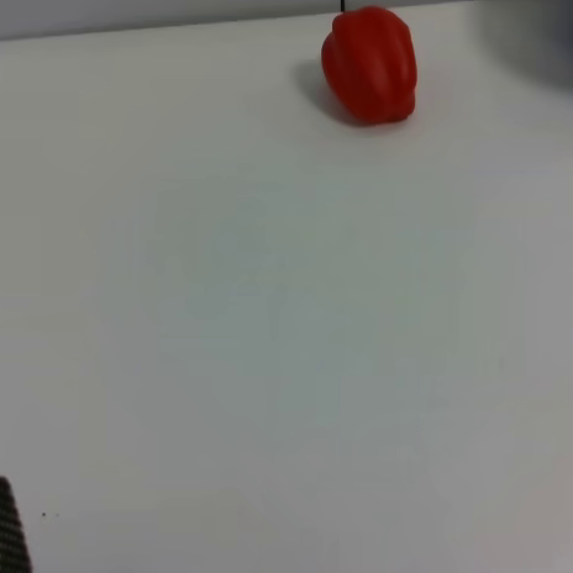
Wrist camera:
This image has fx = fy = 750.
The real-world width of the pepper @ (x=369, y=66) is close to 6.6 cm.
